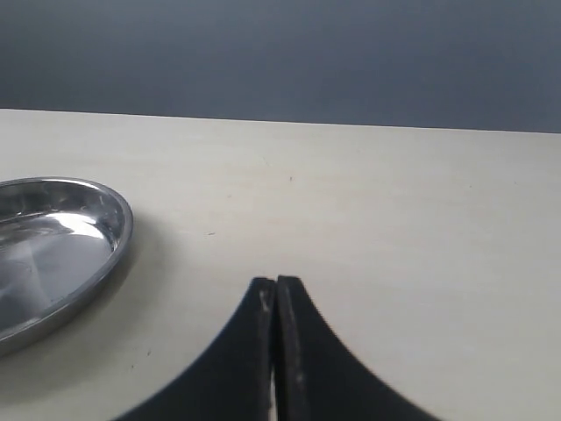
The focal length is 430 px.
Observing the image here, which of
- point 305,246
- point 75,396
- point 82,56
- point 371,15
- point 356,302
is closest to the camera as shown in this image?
point 75,396

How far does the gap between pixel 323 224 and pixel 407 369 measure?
163 mm

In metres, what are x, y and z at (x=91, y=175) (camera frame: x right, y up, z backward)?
(-0.222, 0.020, -0.513)

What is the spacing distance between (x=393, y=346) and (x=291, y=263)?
10.9cm

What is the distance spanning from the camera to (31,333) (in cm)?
28.0

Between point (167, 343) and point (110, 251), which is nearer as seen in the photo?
point (167, 343)

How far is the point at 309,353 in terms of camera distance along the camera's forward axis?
0.259 ft

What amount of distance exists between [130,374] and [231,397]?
0.833ft

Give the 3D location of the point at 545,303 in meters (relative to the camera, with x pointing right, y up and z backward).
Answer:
(0.199, -0.083, -0.326)

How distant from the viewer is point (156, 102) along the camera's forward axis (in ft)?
3.17

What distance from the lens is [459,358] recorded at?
289 mm

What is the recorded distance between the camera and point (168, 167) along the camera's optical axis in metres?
0.52

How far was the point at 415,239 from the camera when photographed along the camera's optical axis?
0.39 m

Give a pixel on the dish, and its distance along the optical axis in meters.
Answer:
(118,220), 0.376 meters

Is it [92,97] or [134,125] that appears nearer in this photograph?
[134,125]

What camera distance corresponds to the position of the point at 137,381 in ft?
0.92

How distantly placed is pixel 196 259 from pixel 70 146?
31.6 cm

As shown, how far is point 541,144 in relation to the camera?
548mm
